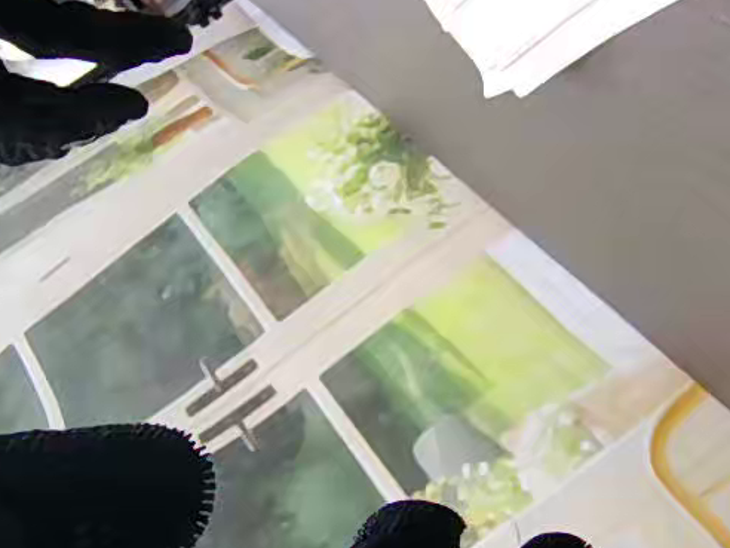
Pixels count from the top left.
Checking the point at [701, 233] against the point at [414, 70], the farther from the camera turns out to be the point at [414, 70].
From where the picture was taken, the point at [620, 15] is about thirty-two centimetres away.
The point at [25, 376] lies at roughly eighty centimetres from the camera.
